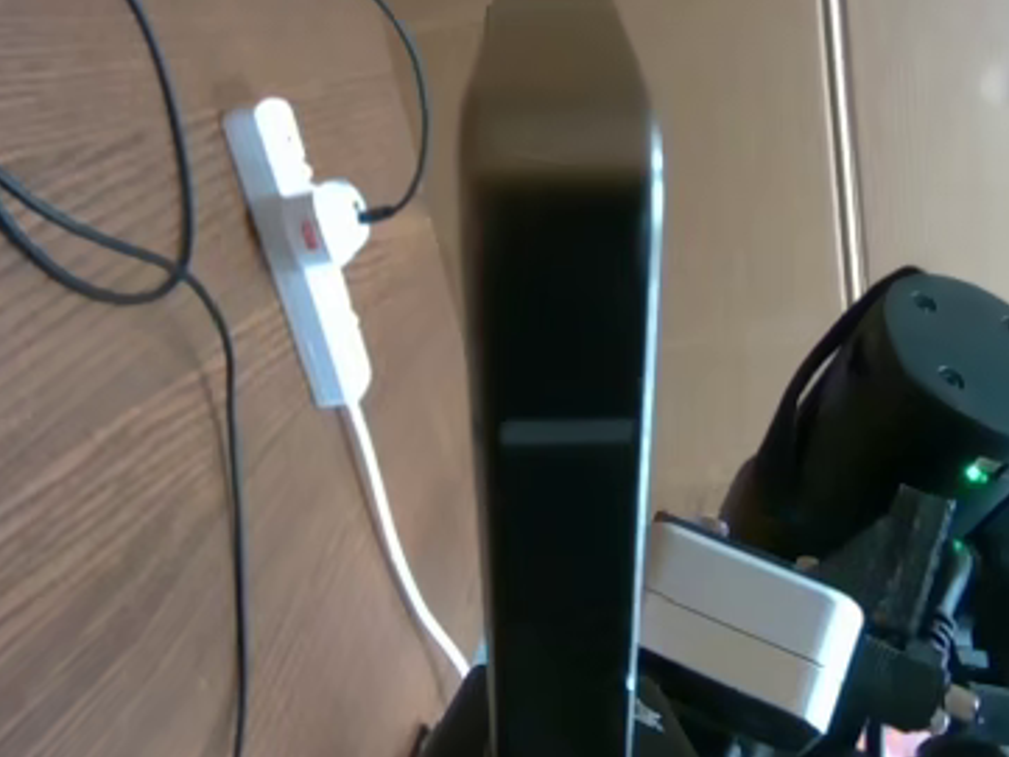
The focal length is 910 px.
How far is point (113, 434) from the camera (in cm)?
41.6
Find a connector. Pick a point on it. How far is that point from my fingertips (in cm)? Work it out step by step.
Where the fingertips would meet: pixel (566, 711), depth: about 9.5 cm
Connector: pixel (303, 210), depth: about 56.7 cm
Ahead = object depth - fingertip depth = 56.7 - 9.5 = 47.2 cm
Right of the fingertips: about -16.9 cm
Down from the fingertips: about -14.6 cm
Total distance = sqrt(ahead^2 + right^2 + down^2) = sqrt(47.2^2 + (-16.9)^2 + (-14.6)^2) = 52.2 cm
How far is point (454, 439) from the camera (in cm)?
94.3
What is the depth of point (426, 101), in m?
0.967
